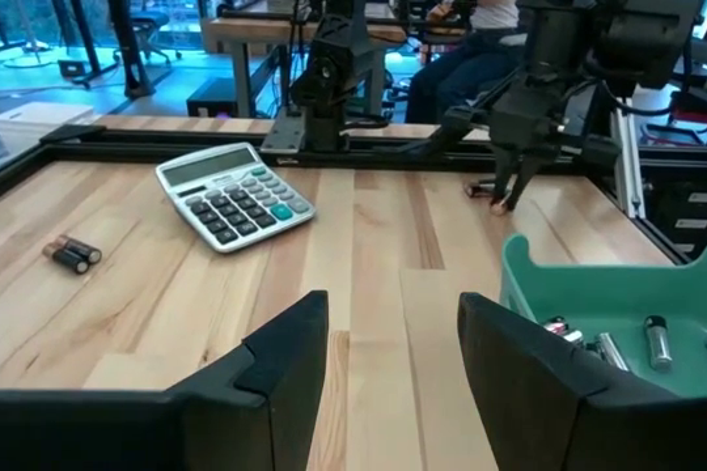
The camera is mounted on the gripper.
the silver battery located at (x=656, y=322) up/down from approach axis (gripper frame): down 0.116m
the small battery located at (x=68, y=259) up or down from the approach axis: down
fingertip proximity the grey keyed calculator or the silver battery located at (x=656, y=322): the silver battery
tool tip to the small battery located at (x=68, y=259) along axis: 0.250m
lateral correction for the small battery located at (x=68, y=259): left 0.270m
